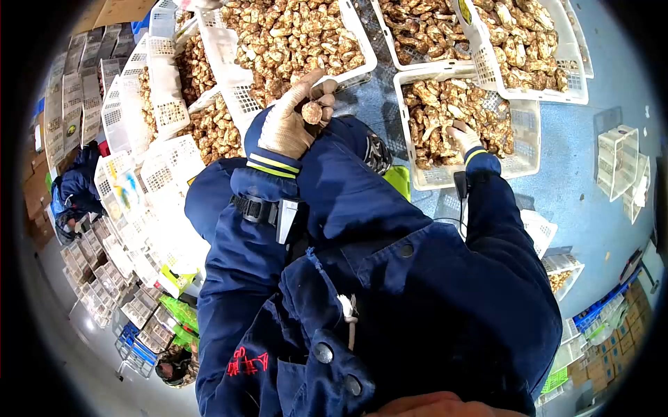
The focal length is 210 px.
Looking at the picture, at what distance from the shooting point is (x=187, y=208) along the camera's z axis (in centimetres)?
37.2

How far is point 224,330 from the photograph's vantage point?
193 millimetres

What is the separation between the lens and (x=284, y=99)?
254 millimetres

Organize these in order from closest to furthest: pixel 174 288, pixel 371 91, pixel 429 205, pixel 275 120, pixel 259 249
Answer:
pixel 275 120 < pixel 259 249 < pixel 371 91 < pixel 429 205 < pixel 174 288

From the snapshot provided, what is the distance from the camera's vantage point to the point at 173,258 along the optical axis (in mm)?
979

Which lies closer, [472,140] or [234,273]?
[234,273]

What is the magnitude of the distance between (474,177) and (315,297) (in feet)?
1.43

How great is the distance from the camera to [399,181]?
26.22 inches

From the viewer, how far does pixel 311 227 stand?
370mm

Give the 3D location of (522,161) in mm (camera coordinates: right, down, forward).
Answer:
(641, -162, 561)

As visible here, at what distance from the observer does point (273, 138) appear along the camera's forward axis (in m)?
0.27

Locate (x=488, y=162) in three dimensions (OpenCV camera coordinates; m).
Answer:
(0.325, -0.100, 0.397)

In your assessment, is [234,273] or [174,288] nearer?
[234,273]

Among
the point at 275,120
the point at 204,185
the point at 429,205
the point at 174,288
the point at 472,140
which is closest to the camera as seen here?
the point at 275,120

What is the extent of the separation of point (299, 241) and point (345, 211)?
9.6 cm

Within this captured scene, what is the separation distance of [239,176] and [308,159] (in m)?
0.12

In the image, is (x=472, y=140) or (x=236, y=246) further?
(x=472, y=140)

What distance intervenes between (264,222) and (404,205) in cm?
24.3

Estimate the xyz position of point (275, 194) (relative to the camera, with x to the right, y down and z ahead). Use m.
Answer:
(-0.096, -0.016, 0.280)

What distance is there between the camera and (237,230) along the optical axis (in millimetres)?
271

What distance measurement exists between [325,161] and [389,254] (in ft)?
0.64

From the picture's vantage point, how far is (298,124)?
28.8cm

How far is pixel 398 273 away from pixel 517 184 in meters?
0.87
